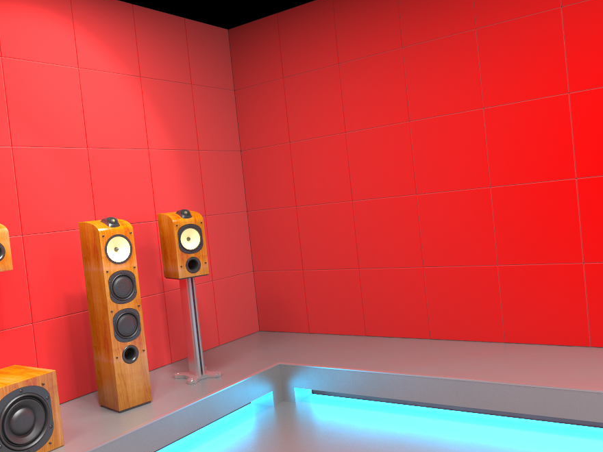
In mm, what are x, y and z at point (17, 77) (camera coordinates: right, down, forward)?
(-1610, -845, 3402)

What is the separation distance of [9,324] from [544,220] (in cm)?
315

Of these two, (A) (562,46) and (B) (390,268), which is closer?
(A) (562,46)

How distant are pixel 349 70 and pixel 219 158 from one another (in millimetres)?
1214

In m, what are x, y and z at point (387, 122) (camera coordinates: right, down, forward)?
(0.60, -0.72, 4.24)

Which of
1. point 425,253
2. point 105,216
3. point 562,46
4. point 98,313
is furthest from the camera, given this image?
point 425,253

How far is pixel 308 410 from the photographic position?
373 cm

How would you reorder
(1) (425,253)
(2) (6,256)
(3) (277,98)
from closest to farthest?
(2) (6,256) < (1) (425,253) < (3) (277,98)

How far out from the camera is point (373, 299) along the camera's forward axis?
4426 mm

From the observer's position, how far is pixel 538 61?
12.0 ft

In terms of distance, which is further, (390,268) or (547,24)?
(390,268)

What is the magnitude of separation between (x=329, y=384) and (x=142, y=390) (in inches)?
44.5

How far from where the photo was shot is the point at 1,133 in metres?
3.30

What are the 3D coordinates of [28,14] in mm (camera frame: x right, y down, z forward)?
(-1585, -1227, 3485)

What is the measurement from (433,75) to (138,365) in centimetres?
259

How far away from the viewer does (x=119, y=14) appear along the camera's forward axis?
4.04m

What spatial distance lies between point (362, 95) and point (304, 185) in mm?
816

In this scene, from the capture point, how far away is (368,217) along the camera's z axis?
4.39 m

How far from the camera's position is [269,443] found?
327 centimetres

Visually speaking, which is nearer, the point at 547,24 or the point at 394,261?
the point at 547,24

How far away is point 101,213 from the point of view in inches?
150

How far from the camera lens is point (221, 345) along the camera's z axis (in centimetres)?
464

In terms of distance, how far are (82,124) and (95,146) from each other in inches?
6.2
